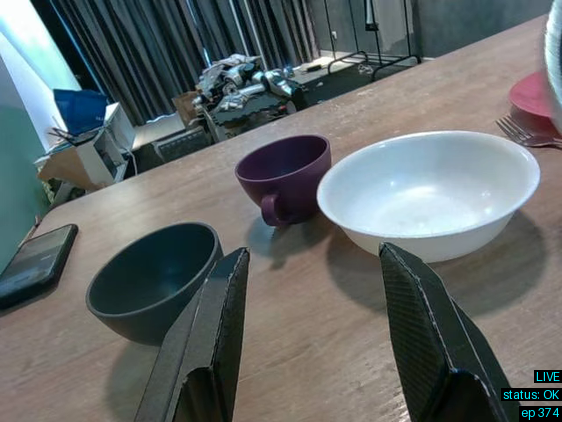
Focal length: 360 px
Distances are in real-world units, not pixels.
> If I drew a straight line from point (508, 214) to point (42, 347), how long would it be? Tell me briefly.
Around 381 mm.
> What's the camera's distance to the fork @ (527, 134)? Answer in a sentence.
It's roughly 367 mm from the lens.
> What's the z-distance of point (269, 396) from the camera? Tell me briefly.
Roughly 209 mm from the viewpoint.
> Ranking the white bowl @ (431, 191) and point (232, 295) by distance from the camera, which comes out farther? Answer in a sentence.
The white bowl @ (431, 191) is the farther one.
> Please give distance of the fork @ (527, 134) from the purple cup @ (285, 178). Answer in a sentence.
It comes to 261 mm.
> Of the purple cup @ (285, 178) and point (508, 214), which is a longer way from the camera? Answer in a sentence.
That's the purple cup @ (285, 178).
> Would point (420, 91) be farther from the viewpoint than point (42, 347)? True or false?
True.
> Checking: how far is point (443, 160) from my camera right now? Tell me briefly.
Close to 320 mm.
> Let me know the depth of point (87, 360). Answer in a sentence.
That's 284 mm.
